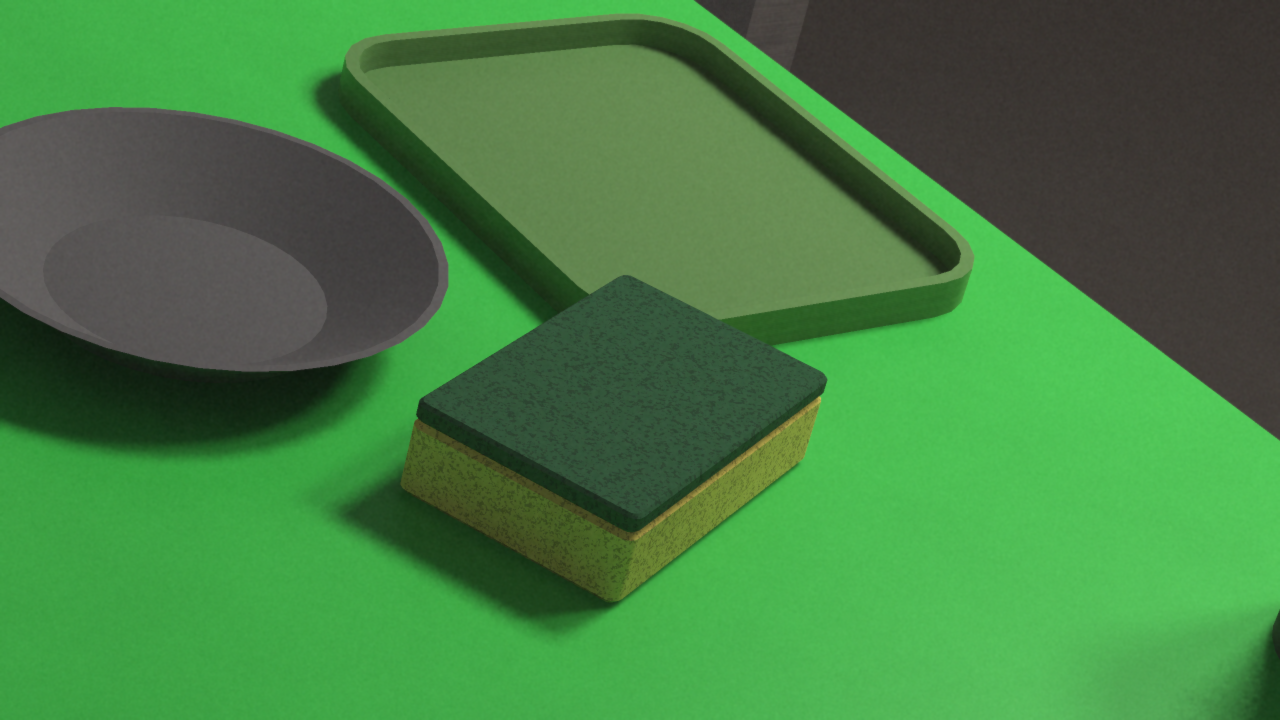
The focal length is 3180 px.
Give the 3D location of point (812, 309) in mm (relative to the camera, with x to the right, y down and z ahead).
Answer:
(53, -16, 983)

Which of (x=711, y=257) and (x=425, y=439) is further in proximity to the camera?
(x=711, y=257)

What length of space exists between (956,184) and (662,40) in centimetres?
142.4

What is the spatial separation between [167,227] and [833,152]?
25.0cm

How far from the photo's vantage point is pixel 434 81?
1.077 m

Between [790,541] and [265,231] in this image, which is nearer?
[790,541]

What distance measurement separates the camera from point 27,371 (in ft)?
2.866

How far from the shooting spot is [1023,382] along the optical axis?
997 mm

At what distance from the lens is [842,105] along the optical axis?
2.621 m

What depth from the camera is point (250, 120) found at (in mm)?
1030

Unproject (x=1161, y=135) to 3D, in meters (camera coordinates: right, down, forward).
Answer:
(0.446, -0.192, 2.716)

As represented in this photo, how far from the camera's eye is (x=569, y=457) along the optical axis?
2.765 ft

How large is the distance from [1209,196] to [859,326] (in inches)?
66.34

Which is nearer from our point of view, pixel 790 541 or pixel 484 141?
pixel 790 541

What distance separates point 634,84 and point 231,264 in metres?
0.219

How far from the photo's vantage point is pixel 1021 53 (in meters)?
2.799

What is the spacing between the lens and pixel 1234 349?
2.406 m
